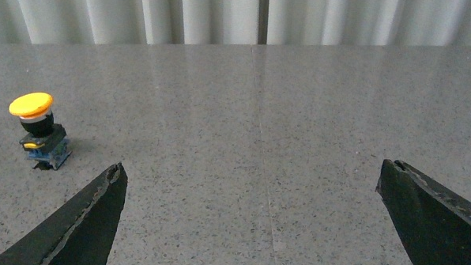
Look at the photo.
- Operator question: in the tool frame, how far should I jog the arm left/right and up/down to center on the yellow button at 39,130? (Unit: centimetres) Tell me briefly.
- Shift 18.9 cm left and 11.3 cm down.
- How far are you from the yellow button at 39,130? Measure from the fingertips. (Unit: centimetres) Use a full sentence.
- The Euclidean distance from the gripper fingertips to the yellow button at 39,130 is 28.4 cm.
